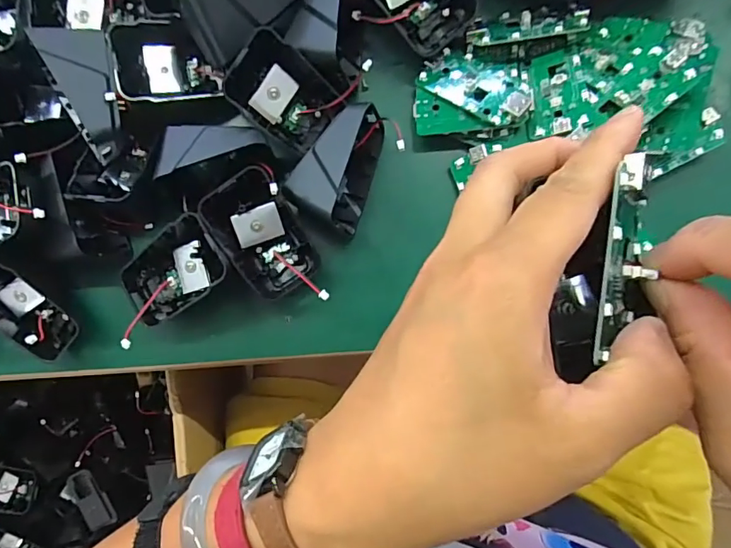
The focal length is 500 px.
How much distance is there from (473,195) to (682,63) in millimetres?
182

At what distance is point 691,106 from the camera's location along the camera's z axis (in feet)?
0.92

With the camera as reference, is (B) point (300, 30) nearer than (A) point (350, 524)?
No

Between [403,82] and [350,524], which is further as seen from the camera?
[403,82]

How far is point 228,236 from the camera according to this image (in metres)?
0.28

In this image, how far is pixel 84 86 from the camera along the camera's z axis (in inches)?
9.99

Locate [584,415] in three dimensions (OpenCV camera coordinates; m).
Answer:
(0.055, 0.036, 0.130)

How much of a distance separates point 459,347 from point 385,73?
0.23 metres

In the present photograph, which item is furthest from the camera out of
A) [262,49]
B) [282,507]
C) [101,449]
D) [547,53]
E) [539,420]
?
[101,449]

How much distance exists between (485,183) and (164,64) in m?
0.23

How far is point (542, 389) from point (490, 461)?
0.075 feet

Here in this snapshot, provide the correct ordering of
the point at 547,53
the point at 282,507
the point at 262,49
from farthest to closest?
1. the point at 547,53
2. the point at 262,49
3. the point at 282,507

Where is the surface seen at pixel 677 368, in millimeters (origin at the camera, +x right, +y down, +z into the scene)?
(79, 25, 135)

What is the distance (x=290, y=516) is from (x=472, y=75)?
0.833 feet

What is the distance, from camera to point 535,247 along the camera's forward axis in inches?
5.43

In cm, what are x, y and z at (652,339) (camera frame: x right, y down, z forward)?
(7.8, 1.8, 14.4)

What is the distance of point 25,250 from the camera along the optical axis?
10.64 inches

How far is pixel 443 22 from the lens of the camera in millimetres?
305

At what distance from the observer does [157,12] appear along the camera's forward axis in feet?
0.95

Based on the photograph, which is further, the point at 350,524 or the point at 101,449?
the point at 101,449

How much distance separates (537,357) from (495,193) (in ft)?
0.19

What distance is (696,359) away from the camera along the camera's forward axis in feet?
0.49

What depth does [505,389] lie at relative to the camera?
130mm
